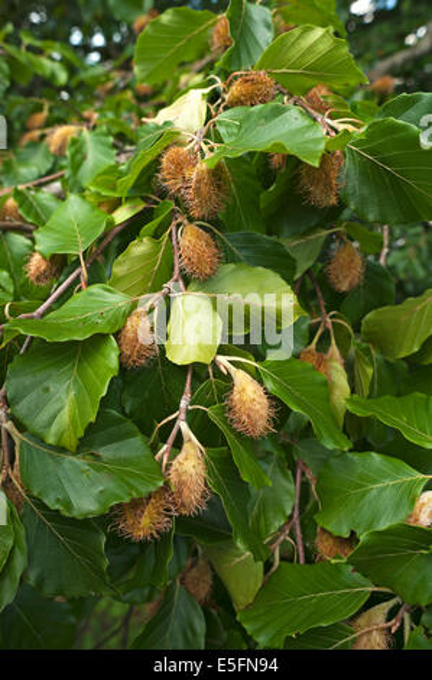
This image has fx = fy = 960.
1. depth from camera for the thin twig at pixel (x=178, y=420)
Around 34.4cm
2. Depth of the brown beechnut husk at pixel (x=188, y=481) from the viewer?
Around 33.1cm
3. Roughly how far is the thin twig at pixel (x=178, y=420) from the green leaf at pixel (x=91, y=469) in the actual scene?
Around 3.5cm
